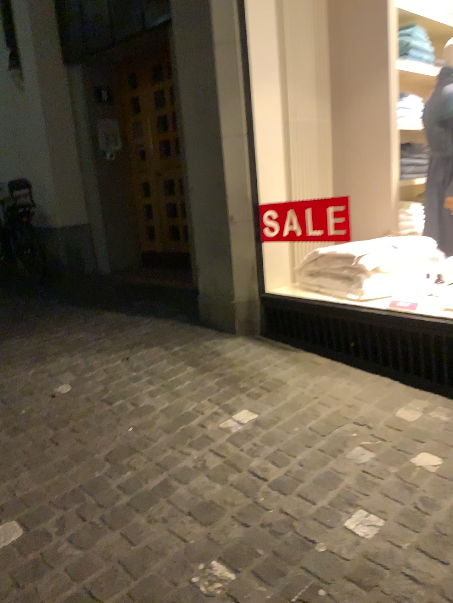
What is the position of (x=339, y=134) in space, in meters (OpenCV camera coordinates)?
(0.86, -1.21, 3.80)

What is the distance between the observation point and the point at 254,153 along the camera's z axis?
10.7ft

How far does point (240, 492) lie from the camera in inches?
73.0

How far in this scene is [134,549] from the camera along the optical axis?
1615mm

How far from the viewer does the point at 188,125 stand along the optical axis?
329cm

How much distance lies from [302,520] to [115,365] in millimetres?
1709

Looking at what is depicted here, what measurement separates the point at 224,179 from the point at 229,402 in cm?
147

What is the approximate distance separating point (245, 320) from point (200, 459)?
4.72ft

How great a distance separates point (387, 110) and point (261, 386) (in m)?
2.23

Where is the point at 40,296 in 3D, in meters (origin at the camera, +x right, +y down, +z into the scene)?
(-1.79, 0.02, 4.86)

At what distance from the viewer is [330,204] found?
294 cm

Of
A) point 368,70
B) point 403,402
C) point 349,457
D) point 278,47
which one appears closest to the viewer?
point 349,457

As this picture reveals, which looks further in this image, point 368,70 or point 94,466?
point 368,70

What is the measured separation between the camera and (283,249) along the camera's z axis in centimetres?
341

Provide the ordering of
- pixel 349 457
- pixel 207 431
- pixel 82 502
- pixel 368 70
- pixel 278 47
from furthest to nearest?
pixel 368 70 → pixel 278 47 → pixel 207 431 → pixel 349 457 → pixel 82 502

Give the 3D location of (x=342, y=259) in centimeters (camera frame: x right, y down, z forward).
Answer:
(69, -21, 300)

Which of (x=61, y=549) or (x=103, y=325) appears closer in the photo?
(x=61, y=549)

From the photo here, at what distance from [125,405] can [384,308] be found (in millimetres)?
1461

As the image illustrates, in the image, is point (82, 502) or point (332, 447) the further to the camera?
point (332, 447)

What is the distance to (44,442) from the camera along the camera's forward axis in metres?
2.28

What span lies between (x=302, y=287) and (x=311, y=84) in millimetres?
1503

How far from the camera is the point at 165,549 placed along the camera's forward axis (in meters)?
1.61

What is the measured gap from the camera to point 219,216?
333 centimetres
